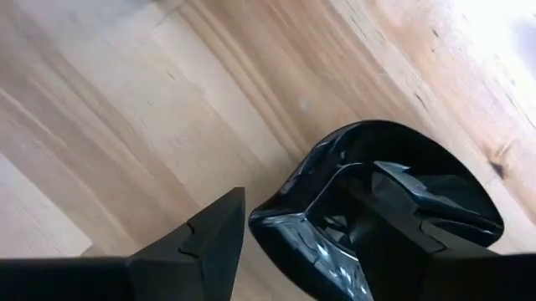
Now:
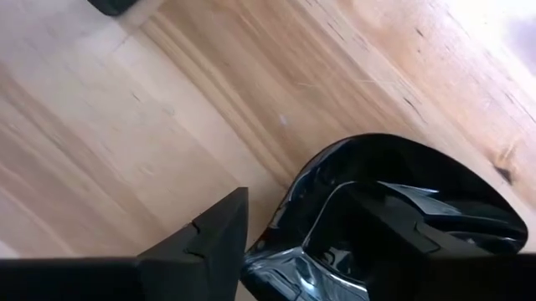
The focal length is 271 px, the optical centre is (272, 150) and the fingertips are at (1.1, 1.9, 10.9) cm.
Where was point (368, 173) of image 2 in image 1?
[374, 156]
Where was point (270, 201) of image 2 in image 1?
[282, 171]
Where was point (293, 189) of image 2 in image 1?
[303, 165]
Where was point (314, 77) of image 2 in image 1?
[334, 67]
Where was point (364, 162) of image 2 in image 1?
[372, 146]
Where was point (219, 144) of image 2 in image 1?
[242, 122]
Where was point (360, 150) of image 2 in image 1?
[368, 134]
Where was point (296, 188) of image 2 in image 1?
[306, 164]
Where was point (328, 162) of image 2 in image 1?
[337, 144]
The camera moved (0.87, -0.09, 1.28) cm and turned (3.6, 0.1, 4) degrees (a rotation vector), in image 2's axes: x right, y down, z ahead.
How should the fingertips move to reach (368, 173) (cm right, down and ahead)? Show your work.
Match in image 1: (374, 156)
Lens distortion: small
Corrected for the turn = (374, 156) rotated by (-3.6, -0.1, -4) degrees = (374, 166)
Parallax in y = 166 - 173 = -7 px, too small to triangulate
Depth by eye ≈ 11.1 cm
Right of the camera = (x - centre x) * depth / focal length = (368 - 272) * 11.1 / 271 = 3.9 cm
Down from the camera = (y - centre y) * depth / focal length = (173 - 150) * 11.1 / 271 = 0.9 cm
From the fingertips = (right, down, depth) - fingertips = (3.9, 0.9, 11.1) - (1.1, 1.9, 10.9) = (2.8, -1.0, 0.2) cm
Between the fingers? maybe
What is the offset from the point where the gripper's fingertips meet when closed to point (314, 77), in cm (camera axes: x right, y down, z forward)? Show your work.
Match in image 1: (334, 67)
Lens distortion: small
Corrected for the turn = (334, 67) rotated by (-3.6, -0.1, -4) degrees = (327, 81)
Parallax in x = 327 - 314 = 13 px
Pixels from centre = 327 - 272 = 55 px
Depth = (focal length * move right - pixels from centre * move ahead) / parallax = (271 * 0.87 - 55 * 1.28) / 13 = (235.77 - 70.4) / 13 = 165.37 / 13 = 12.7 cm
Right of the camera = (x - centre x) * depth / focal length = (314 - 272) * 12.7 / 271 = 2.0 cm
Down from the camera = (y - centre y) * depth / focal length = (77 - 150) * 12.7 / 271 = -3.4 cm
From the fingertips = (right, down, depth) - fingertips = (2.0, -3.4, 12.7) - (1.1, 1.9, 10.9) = (0.9, -5.3, 1.8) cm
Between the fingers? no
